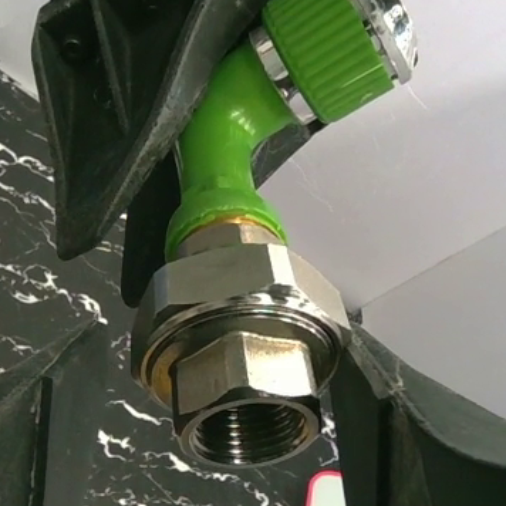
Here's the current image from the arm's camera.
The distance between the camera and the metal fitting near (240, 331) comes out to 4.2 inches.
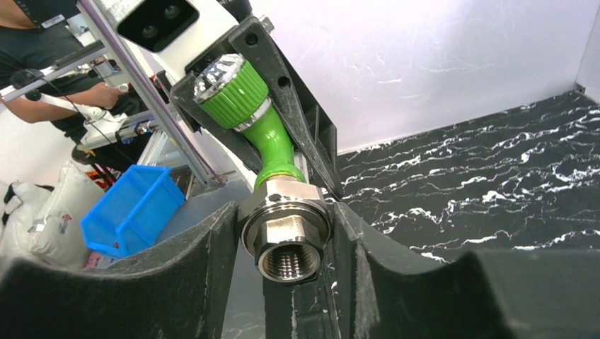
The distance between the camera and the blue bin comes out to 32.2 inches.
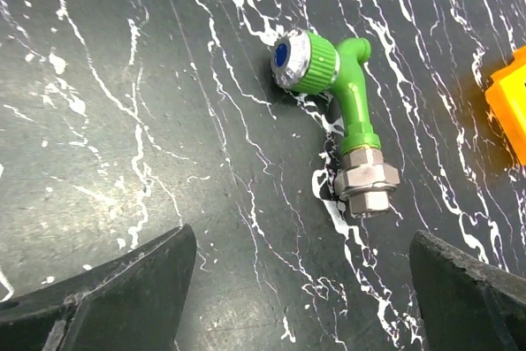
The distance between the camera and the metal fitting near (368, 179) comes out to 9.5 inches.
